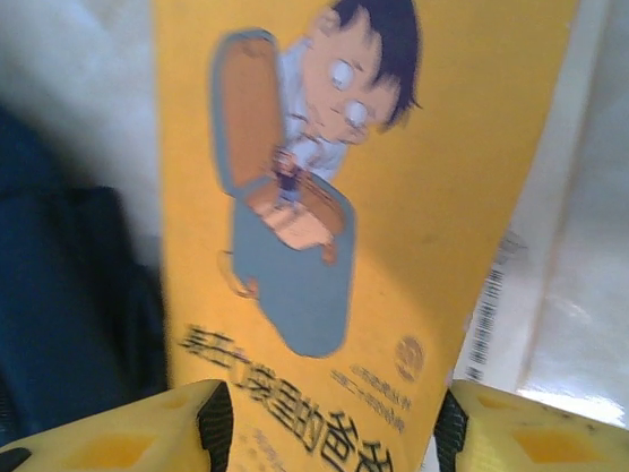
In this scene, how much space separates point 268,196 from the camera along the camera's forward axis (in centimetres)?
14.5

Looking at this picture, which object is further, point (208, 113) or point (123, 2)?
point (123, 2)

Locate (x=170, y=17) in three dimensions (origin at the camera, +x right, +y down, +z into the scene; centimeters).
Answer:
(-5.2, -7.9, 16.1)

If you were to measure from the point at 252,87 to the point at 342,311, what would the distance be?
0.075 meters

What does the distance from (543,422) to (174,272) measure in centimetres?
15.6

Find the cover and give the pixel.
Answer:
[421,127]

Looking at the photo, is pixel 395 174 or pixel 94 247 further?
pixel 94 247

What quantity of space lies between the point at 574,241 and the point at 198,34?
136mm

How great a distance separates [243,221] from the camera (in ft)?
0.509

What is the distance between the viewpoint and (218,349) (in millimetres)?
176

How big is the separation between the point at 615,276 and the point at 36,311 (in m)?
0.194

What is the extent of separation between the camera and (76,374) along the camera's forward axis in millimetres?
174

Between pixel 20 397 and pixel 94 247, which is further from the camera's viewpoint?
pixel 94 247

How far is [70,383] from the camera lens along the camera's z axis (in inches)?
6.78

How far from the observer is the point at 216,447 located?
8.5 cm

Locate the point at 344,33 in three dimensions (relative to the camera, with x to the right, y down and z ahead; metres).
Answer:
(0.008, -0.054, 0.117)

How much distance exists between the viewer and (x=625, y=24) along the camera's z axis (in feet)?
0.332

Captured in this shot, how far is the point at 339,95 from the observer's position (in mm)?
121
